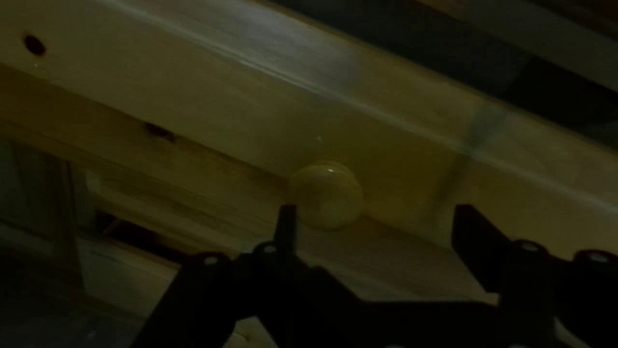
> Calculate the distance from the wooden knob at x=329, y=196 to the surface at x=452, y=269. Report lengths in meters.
0.119
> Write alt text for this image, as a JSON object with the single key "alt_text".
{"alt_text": "Dark gripper fingers near a round knob on a piece of wooden furniture, seen at a tilt in low light"}
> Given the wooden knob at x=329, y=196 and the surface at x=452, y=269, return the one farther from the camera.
surface at x=452, y=269
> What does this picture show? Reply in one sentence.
A dimly lit close-up shows a dark gripper in front of light wooden furniture with a round knob.
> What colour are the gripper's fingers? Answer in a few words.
Black
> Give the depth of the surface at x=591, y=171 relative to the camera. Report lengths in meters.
0.186
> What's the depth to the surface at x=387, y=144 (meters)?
0.194
